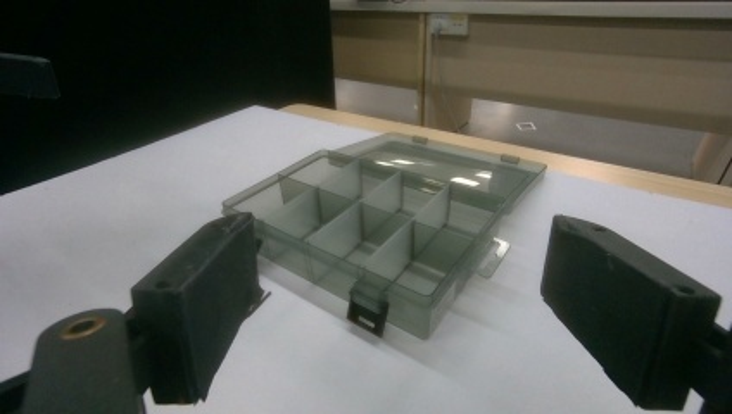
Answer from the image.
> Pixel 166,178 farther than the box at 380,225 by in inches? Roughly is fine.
~6 inches
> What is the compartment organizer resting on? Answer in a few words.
A white-covered table
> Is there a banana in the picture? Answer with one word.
No
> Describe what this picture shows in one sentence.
An open, empty, see-through grey plastic organizer with several compartments sits on a white-covered table, with the black fingers of a gripper on either side in the foreground.
